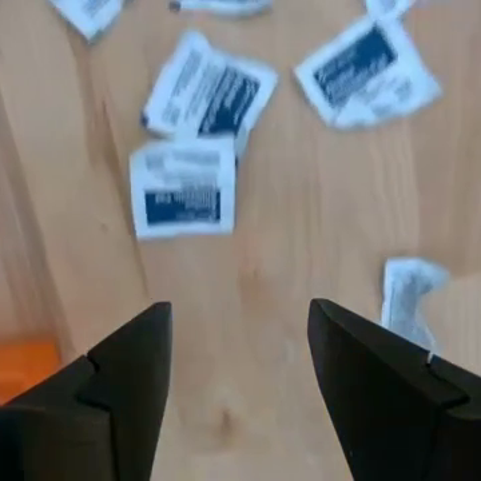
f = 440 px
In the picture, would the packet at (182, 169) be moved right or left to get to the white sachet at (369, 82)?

right

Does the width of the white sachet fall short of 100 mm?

yes

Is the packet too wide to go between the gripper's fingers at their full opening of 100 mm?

no

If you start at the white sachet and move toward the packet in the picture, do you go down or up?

down

